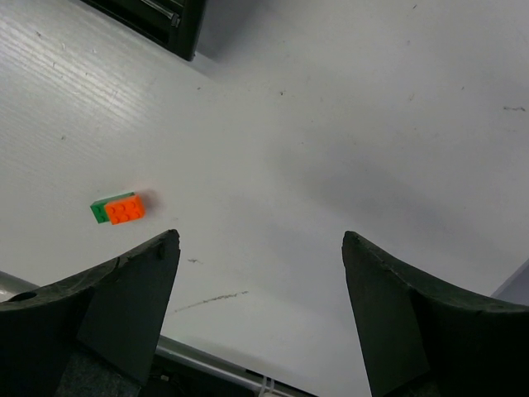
> Suppose the green brick at (97, 206) doesn't move. Would the gripper need to move left to come in line with it? (yes/no)
Yes
> Is the orange lego at (126, 210) situated farther than 10 in from the tips of the gripper's fingers, straight-line? (yes/no)
No
